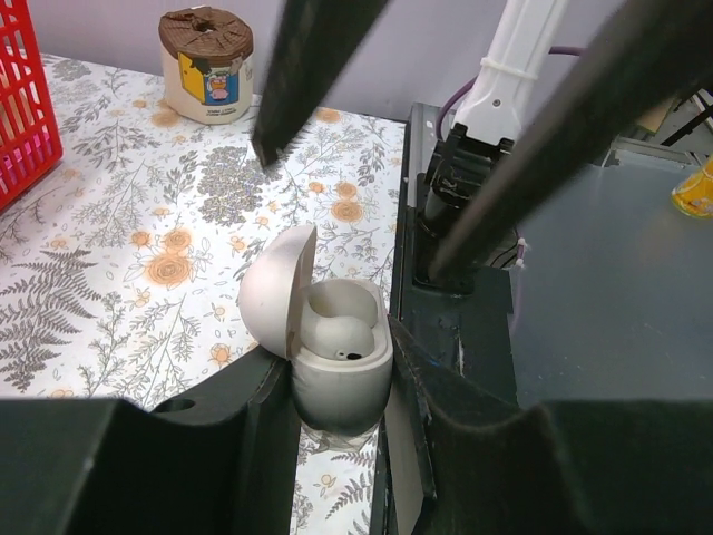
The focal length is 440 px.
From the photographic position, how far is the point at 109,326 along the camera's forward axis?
15.95 inches

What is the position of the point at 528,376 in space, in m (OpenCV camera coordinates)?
(0.181, 0.105, 0.435)

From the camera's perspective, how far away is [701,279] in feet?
1.851

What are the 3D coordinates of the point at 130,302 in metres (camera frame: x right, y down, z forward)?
(-0.212, 0.030, 0.424)

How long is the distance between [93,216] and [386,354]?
1.612ft

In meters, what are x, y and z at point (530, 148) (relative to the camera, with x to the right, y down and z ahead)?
(0.032, -0.021, 0.075)

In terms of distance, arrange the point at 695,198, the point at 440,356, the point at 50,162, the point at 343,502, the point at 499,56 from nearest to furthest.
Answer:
the point at 343,502, the point at 499,56, the point at 440,356, the point at 50,162, the point at 695,198

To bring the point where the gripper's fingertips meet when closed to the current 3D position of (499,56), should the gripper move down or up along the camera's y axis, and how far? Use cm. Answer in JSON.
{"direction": "up", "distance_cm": 20.4}

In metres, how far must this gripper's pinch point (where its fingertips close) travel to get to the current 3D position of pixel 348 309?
0.039

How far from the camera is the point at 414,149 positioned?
2.122 ft

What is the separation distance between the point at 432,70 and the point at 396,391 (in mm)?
697

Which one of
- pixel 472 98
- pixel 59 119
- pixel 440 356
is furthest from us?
pixel 59 119

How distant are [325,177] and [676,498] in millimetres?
576

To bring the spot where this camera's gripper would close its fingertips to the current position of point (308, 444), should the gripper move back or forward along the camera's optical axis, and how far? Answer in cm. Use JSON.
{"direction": "forward", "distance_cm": 21.3}

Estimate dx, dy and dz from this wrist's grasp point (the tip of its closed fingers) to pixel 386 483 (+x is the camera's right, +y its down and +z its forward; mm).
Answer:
(32, 153, 202)

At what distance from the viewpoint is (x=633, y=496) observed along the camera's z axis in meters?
0.030

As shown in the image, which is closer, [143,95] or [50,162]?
[50,162]

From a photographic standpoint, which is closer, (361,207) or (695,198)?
(361,207)

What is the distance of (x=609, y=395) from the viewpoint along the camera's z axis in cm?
43.4

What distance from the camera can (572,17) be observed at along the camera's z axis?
23.70 inches

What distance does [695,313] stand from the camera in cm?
52.3

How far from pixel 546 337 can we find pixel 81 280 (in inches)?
19.12

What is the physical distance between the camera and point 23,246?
44.7cm

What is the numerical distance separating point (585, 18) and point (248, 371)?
72.1 centimetres

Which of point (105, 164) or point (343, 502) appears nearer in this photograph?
point (343, 502)

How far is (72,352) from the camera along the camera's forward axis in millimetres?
383

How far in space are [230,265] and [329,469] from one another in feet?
0.763
